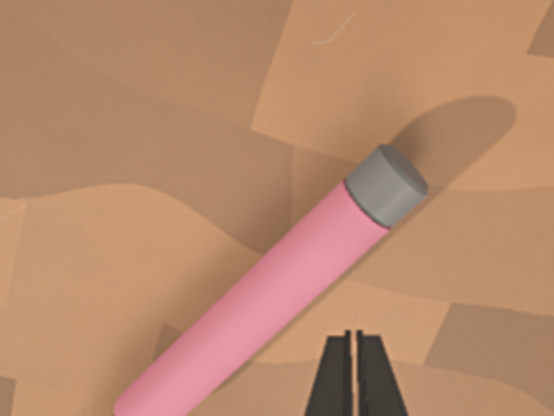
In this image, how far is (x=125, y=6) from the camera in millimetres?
127

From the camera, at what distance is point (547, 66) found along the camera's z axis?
124 mm

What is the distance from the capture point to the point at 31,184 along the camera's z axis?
14.8 centimetres

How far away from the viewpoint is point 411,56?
0.13m

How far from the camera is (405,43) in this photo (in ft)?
0.41

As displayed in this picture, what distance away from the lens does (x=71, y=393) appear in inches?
6.93

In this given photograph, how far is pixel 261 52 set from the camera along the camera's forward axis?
0.13 metres
